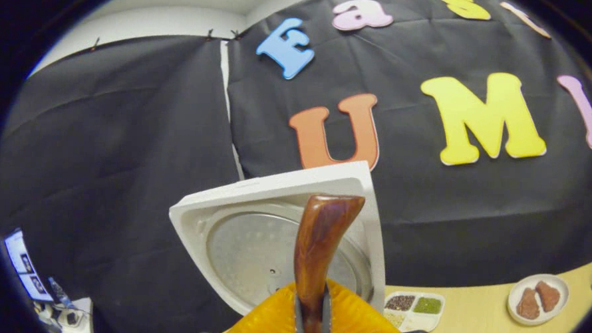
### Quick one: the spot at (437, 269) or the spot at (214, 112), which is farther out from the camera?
The spot at (214, 112)

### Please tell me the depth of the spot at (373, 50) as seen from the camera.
568 mm

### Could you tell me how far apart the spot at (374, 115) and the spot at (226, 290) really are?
602 mm

